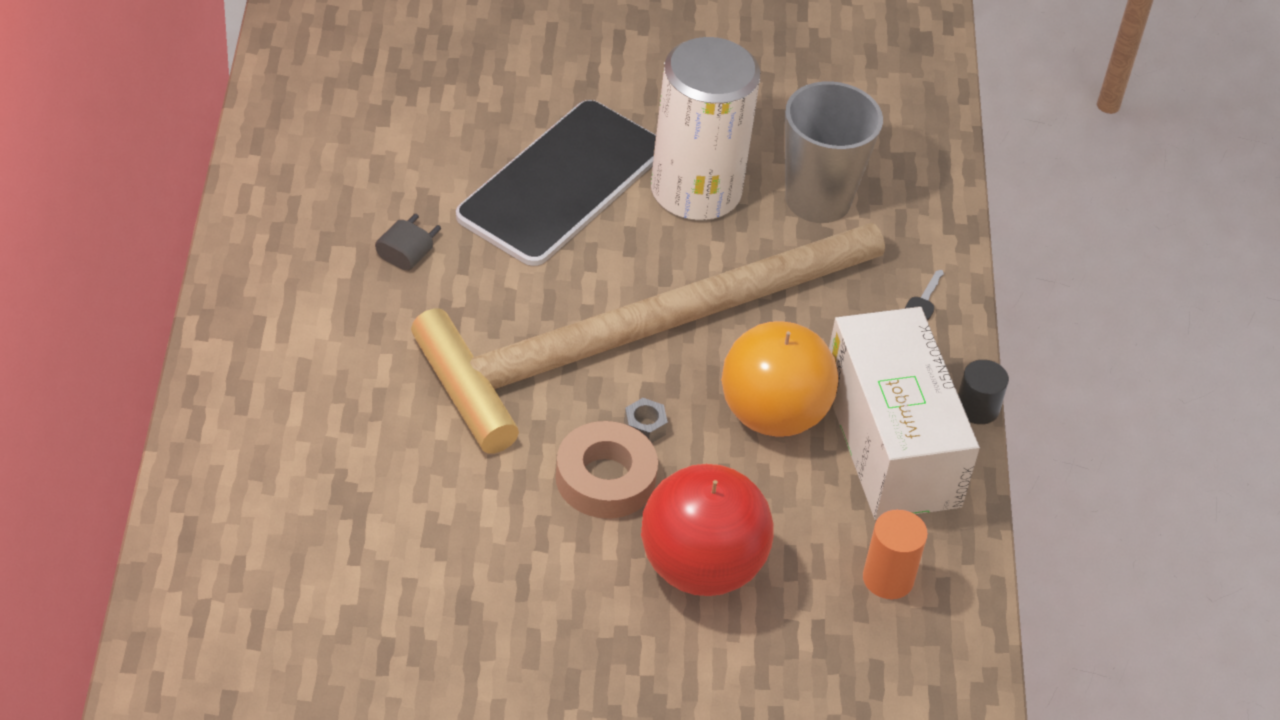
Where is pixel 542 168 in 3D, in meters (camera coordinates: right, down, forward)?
(-0.070, -0.138, 1.722)

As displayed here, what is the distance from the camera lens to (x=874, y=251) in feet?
5.521

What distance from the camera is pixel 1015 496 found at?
7.929 feet

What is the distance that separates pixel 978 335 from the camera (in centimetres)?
166.0

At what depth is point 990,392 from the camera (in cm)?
158.2

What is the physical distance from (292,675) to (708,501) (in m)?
0.270

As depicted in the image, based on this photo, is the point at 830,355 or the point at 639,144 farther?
the point at 639,144

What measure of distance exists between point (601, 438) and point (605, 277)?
161 mm

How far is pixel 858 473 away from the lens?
1568mm

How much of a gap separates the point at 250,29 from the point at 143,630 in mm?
547

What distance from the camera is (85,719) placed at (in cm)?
140.4

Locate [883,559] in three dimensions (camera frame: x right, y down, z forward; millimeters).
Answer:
(150, 123, 1480)

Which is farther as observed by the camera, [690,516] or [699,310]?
[699,310]

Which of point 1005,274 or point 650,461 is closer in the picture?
point 650,461

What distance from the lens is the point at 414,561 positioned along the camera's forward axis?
58.92 inches

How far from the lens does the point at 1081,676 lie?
89.71 inches

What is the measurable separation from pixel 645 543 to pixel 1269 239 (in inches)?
56.17
